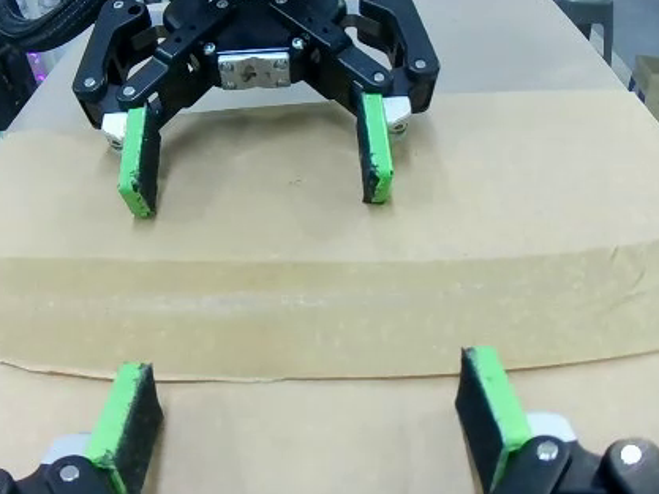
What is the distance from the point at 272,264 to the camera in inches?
7.44

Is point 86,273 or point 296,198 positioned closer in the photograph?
point 86,273

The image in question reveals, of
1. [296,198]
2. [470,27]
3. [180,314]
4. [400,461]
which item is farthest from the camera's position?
[470,27]

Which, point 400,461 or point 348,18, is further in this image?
point 348,18

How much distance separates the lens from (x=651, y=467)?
86 millimetres

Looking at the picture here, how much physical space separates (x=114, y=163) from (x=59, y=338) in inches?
4.31

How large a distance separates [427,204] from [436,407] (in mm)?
93

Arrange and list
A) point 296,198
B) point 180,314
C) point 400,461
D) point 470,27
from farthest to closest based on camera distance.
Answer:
1. point 470,27
2. point 296,198
3. point 180,314
4. point 400,461

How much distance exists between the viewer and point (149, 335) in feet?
0.53

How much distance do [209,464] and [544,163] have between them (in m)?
0.16

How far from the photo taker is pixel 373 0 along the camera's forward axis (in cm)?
23.8

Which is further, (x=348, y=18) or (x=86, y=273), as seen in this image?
(x=348, y=18)

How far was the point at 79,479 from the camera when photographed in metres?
0.09

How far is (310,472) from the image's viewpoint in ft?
0.43

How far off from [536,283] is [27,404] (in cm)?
15.6

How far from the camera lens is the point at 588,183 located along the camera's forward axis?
0.656 feet

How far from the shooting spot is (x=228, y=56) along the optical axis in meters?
0.23

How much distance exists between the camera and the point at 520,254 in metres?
0.18

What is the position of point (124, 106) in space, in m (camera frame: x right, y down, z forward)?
(-0.082, -0.056, 0.214)

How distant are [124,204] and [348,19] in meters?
0.13

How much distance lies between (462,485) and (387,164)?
0.12 m

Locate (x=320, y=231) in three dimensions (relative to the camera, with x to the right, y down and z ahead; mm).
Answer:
(-3, -6, 211)

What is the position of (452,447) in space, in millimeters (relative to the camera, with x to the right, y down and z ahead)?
(31, 50, 135)
